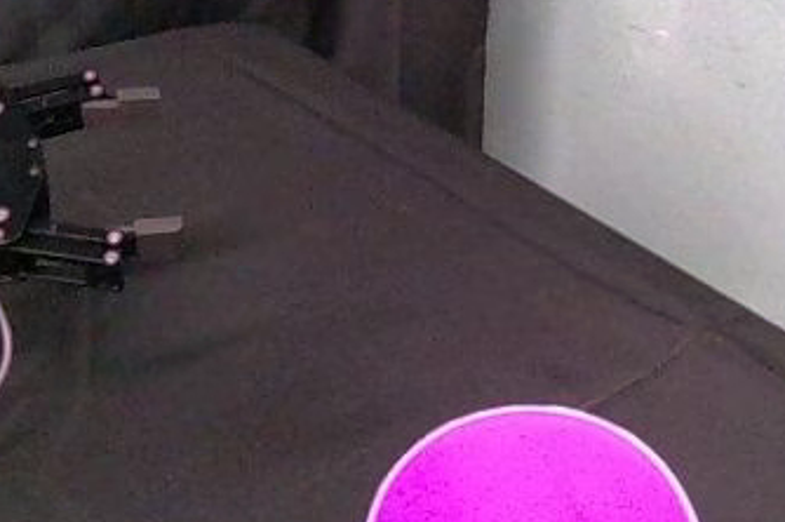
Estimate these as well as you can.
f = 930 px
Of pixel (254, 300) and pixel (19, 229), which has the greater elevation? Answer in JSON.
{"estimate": "pixel (19, 229)"}
